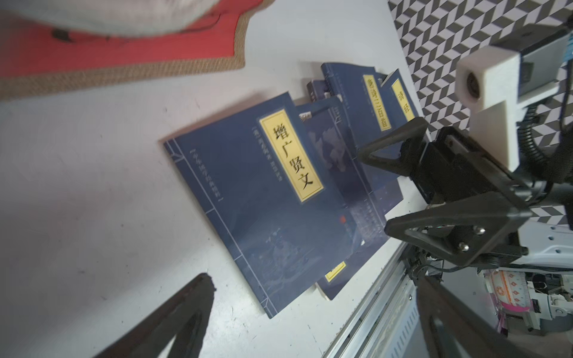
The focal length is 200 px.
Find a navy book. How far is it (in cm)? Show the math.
Location: (249, 164)
Endpoints: (225, 118), (320, 277)
Size in pixels = √((320 - 225)² + (277 - 118)²) = 185 px
Physical size ≈ 18.9 cm
Depth = focal length · physical size / size in pixels = 200 · 18.9 / 185 = 20.4 cm
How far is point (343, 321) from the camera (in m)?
0.28
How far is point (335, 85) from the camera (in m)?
0.30
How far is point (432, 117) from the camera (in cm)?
62.1
